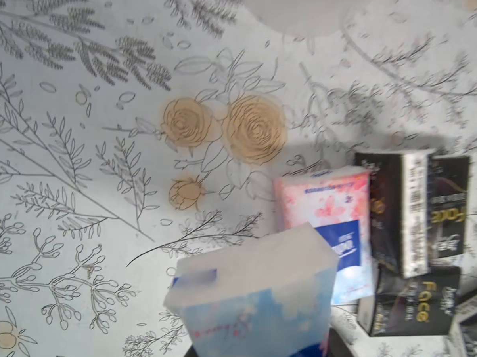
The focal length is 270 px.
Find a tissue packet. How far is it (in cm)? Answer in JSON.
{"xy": [249, 311], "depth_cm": 6.5}
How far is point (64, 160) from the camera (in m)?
0.150
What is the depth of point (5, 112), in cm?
14.2
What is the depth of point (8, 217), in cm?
15.0
